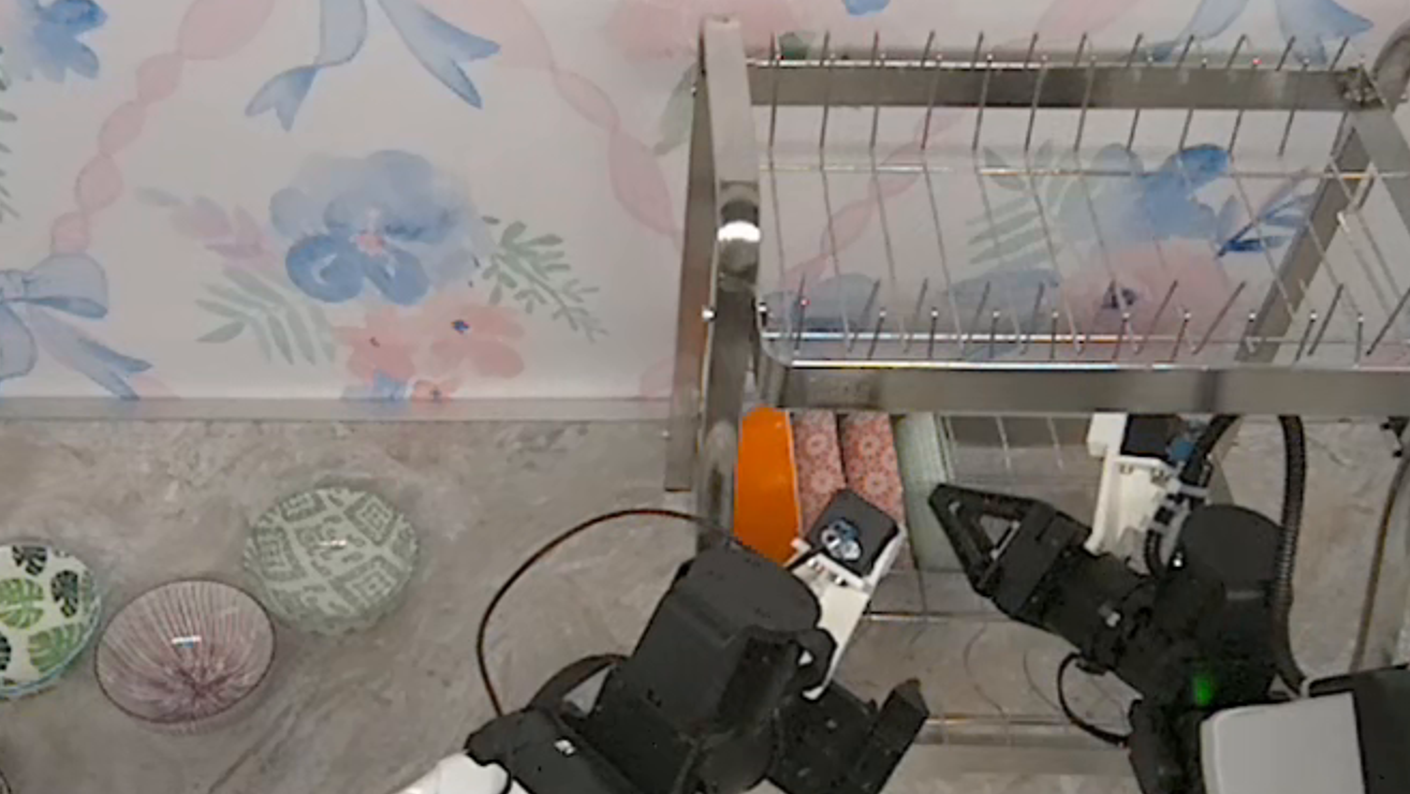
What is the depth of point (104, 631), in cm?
103.4
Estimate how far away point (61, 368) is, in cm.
123.6
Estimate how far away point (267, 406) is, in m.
1.251
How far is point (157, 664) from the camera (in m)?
1.060
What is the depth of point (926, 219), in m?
1.143
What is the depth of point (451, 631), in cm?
110.2
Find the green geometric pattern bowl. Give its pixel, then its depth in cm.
(318, 556), 111.8 cm
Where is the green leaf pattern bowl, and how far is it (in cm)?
(1, 619), 108.4 cm
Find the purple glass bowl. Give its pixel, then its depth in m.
(183, 649), 1.066 m
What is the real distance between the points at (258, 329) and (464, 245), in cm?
17.7
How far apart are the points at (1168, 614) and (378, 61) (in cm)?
59.9
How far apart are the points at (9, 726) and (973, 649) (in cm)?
63.6
